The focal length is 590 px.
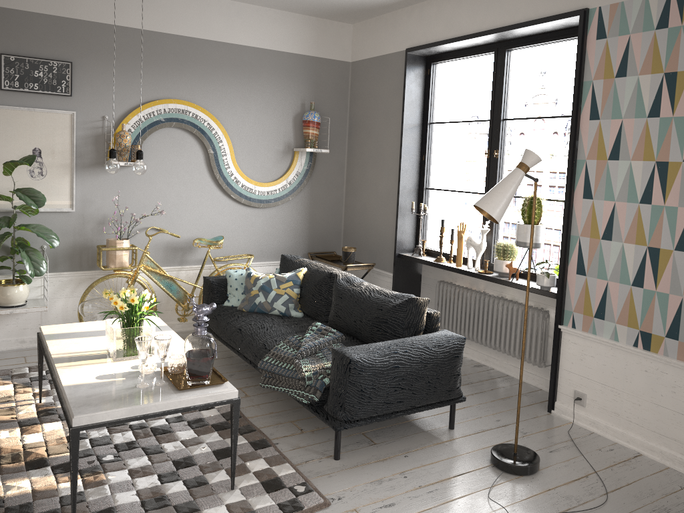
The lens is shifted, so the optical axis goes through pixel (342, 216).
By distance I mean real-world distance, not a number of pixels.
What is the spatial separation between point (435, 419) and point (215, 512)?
1616 millimetres

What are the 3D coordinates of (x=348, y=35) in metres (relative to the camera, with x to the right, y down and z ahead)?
(0.06, -1.83, 6.00)

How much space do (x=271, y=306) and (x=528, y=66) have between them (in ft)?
139

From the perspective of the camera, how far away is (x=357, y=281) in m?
4.19

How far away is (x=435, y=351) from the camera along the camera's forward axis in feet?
11.1

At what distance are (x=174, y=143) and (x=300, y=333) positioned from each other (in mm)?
2177

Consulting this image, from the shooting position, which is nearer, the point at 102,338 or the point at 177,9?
the point at 102,338

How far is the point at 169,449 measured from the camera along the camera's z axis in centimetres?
317

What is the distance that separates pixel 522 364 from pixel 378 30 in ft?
11.9

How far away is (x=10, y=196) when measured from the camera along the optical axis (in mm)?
4542

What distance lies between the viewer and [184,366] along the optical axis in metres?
2.91

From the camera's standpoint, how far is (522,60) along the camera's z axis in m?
43.3

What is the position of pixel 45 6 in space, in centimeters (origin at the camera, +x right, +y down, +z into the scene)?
(-229, -162, 456)

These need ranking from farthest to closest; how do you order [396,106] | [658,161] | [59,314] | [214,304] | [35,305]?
[396,106] > [59,314] > [35,305] > [658,161] > [214,304]

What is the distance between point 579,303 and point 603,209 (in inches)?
24.6

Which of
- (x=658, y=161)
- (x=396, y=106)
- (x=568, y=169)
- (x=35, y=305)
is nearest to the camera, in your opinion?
(x=658, y=161)

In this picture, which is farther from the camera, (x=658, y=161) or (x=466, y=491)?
(x=658, y=161)

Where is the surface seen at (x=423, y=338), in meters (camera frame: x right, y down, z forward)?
(0.47, 0.71, 3.45)

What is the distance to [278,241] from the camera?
19.1 feet

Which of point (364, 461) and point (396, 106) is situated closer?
point (364, 461)

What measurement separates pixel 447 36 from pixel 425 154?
3.48ft

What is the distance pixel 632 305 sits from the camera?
348 cm

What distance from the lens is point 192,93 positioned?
17.1 ft
